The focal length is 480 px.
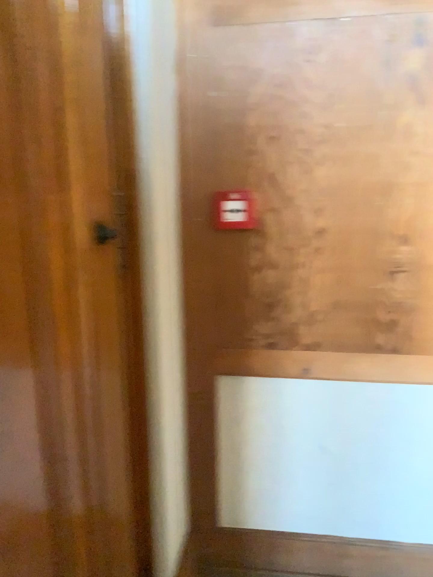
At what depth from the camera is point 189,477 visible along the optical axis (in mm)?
1910

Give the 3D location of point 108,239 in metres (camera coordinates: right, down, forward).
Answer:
(-0.29, -0.12, 1.31)

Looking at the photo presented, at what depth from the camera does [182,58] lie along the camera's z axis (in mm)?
1605

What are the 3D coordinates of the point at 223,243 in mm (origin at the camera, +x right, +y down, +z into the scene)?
(27, -138, 1707)

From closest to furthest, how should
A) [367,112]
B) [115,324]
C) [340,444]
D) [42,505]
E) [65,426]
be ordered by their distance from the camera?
[42,505] < [65,426] < [115,324] < [367,112] < [340,444]

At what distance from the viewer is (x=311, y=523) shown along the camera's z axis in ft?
6.21

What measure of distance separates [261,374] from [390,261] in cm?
61

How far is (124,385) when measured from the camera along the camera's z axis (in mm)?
1460

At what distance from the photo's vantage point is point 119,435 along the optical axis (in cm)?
140

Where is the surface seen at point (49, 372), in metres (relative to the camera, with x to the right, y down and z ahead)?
(-0.34, 0.18, 0.99)

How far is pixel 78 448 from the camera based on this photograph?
1.14m

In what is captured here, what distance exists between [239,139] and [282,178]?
195 mm

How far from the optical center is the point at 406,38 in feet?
4.93

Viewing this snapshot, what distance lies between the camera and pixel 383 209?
1.60m

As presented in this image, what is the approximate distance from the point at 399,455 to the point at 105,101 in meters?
1.58

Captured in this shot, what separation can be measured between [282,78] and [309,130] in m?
0.19

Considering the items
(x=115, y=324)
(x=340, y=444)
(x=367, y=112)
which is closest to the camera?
(x=115, y=324)

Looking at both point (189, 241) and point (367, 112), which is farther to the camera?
point (189, 241)

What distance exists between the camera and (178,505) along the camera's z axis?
185 cm

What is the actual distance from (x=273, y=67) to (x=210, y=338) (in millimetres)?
956

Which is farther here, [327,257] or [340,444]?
[340,444]

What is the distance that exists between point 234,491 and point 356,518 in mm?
479

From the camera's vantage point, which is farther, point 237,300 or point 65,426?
point 237,300
